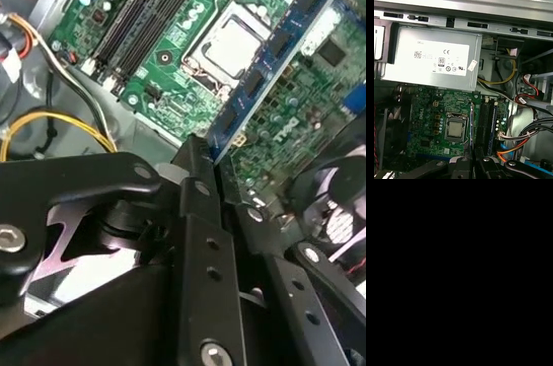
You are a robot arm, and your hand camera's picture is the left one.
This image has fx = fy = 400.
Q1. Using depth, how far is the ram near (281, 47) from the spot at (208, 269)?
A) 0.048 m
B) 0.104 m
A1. B

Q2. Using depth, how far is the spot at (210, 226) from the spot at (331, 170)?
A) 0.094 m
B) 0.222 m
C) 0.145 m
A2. B

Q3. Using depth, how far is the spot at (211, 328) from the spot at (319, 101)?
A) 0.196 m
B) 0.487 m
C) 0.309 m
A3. C

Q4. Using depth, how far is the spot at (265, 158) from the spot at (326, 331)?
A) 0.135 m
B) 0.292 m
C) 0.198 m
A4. B

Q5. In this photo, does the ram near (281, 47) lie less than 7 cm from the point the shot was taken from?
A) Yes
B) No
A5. B

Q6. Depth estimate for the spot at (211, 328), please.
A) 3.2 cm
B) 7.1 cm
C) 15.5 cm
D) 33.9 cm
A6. B

